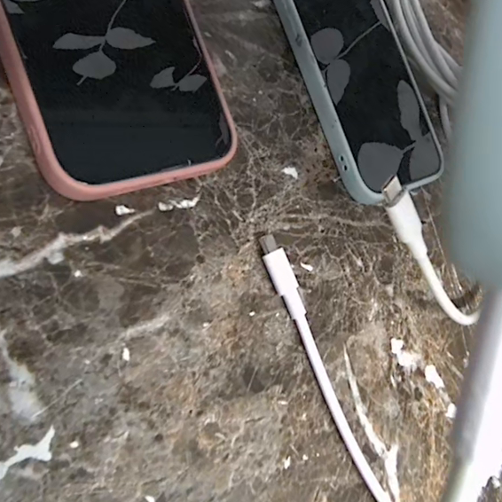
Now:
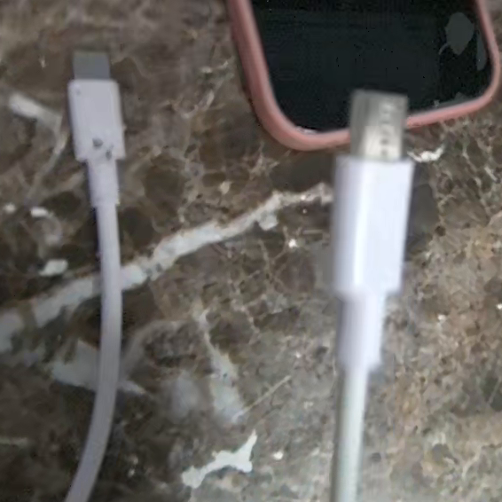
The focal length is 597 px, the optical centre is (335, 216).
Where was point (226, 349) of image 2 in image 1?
[23, 361]
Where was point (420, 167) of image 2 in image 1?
[181, 212]
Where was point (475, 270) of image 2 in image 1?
[230, 287]
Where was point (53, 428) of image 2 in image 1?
out of view
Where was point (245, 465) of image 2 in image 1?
[45, 455]
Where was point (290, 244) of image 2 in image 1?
[76, 274]
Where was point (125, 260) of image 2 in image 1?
out of view
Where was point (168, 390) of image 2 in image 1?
out of view
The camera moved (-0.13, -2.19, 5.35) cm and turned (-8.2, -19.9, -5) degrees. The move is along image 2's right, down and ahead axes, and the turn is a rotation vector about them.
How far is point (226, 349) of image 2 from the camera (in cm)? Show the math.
Match in image 1: (23, 361)
Lens distortion: small, but non-square pixels can throw off triangulation
Estimated depth: about 14.0 cm
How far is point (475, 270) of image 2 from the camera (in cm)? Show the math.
Match in image 1: (230, 287)
Lens distortion: small
Without the rotation = (230, 287) rotated by (8.2, 19.9, 5) degrees = (438, 200)
Shift in y = 200 - 270 = -70 px
Pixels from centre = 200 - 216 = -16 px
Depth = (focal length * move down - pixels from centre * move ahead) / shift = (597 * (-2.19) - (-16) * 5.35) / (-70) = (-1307.43 - (-85.6)) / (-70) = -1221.83 / (-70) = 17.5 cm
